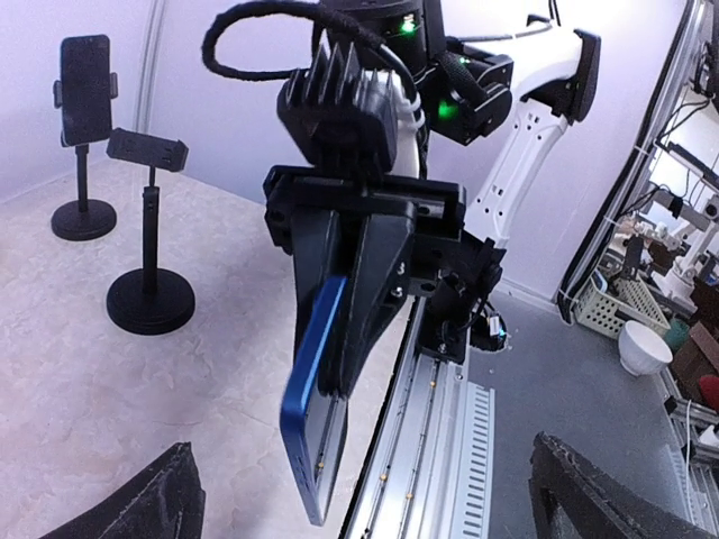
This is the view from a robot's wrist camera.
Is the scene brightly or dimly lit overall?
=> Brightly lit
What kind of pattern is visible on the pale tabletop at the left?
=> The tabletop has a marble-like pattern with faint, irregular veining.
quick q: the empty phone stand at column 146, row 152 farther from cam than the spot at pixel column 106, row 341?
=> No.
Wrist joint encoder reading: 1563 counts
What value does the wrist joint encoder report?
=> 1563 counts
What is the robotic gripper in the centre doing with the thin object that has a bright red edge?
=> The edge of the thin object is blue rather than red, and the gripper is holding it between its fingers.
